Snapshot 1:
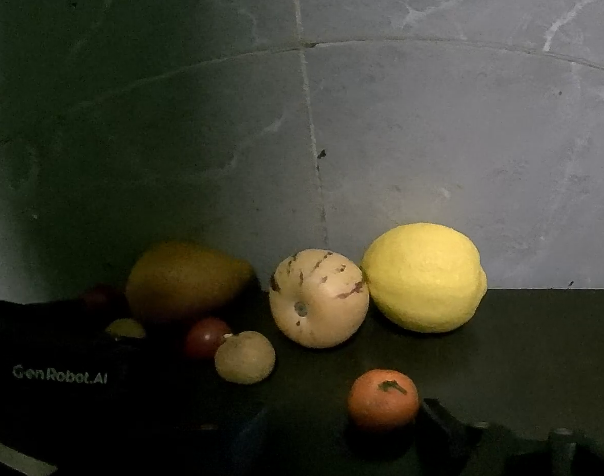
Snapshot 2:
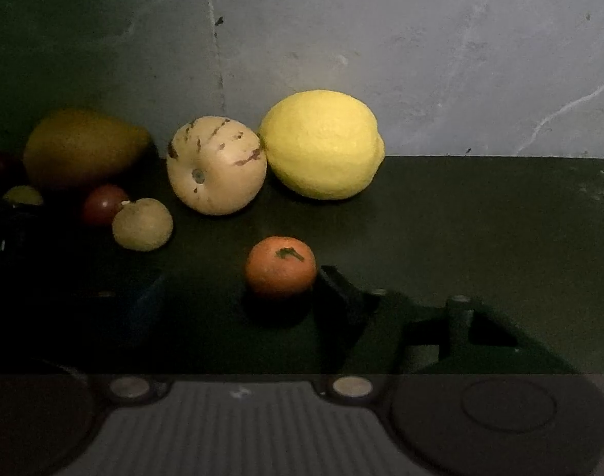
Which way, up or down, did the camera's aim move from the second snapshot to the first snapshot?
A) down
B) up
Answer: B)
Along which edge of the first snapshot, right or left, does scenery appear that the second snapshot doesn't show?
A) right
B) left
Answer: B)
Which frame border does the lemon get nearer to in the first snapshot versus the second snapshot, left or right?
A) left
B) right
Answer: B)
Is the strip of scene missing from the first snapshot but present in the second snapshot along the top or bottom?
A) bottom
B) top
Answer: A)
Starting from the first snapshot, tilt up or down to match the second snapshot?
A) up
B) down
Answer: B)
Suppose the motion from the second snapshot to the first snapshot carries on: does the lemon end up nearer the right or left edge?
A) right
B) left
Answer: A)
